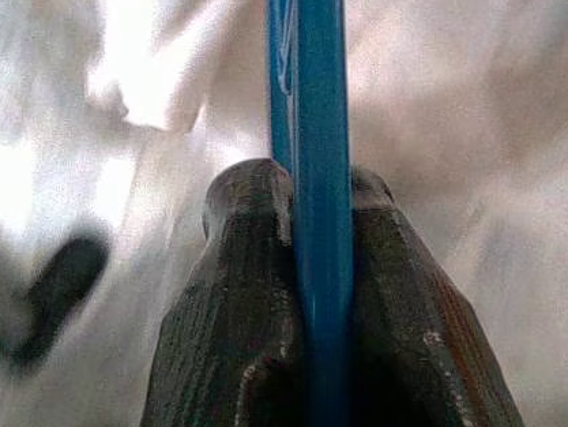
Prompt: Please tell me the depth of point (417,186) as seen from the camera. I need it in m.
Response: It's 0.697 meters away.

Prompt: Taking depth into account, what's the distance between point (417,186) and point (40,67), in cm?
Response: That's roughly 53.4 centimeters.

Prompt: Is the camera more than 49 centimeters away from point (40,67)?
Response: yes

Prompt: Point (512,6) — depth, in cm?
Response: Maybe 74.9 centimeters.

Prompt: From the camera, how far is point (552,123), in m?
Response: It's about 0.709 meters away.

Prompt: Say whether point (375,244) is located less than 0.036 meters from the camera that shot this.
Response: no

